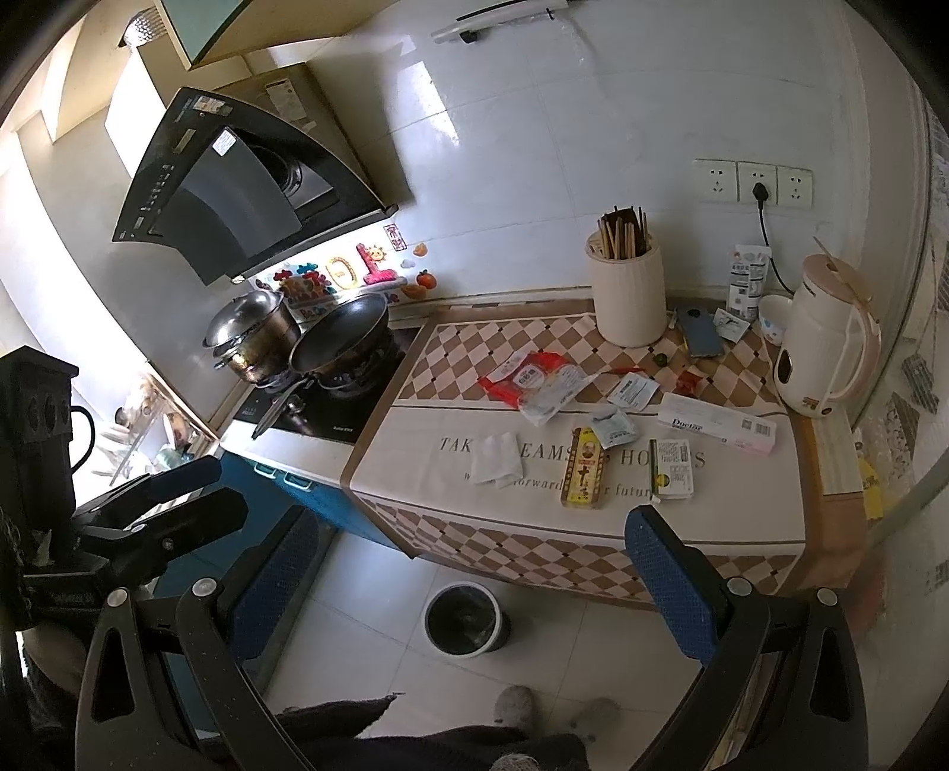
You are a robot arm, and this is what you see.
To grasp the white tissue, what opening width is needed?
Answer: Approximately 8.9 cm
Which is more close to camera, the yellow box or the round bin?
Answer: The yellow box
What's the camera's distance to the white tissue?
Answer: Approximately 63.1 cm
